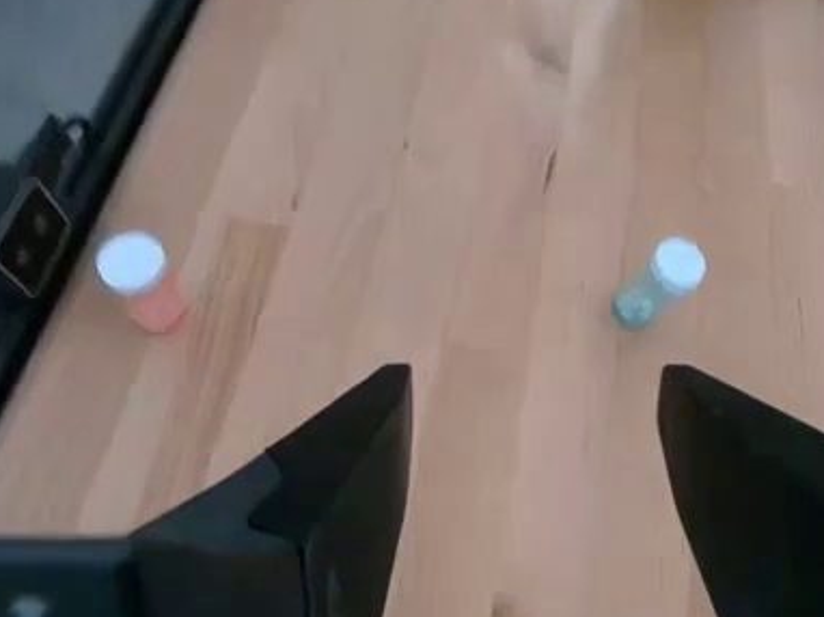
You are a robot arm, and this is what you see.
Q: How far apart are the jaw tips and the green bottle at <658, 279>?
[1] 36.0 cm
[2] 25.0 cm
A: 2
